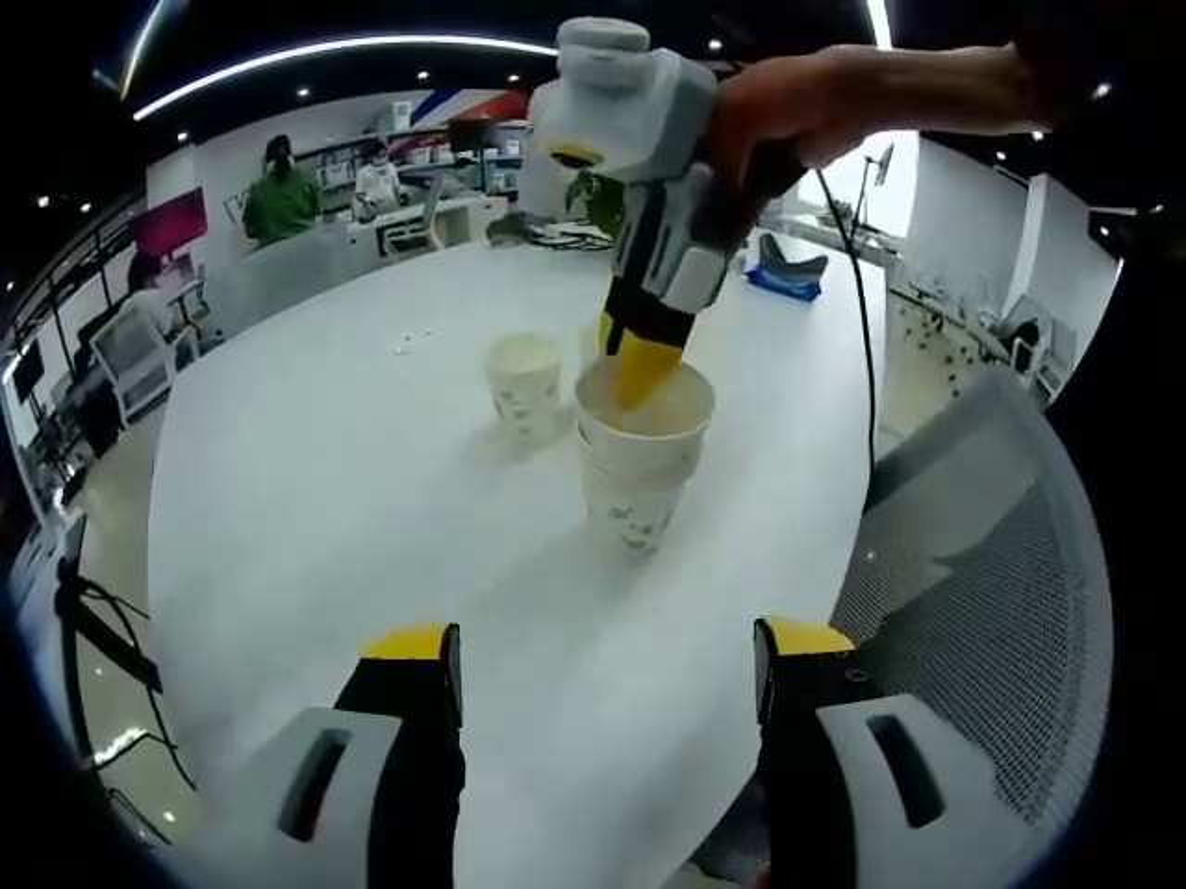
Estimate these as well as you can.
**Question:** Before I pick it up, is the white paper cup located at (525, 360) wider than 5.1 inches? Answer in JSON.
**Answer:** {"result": false}

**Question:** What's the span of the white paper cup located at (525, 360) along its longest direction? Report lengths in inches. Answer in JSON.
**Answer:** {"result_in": 3.8}

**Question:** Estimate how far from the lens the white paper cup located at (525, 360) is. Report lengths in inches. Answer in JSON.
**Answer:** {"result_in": 13.3}

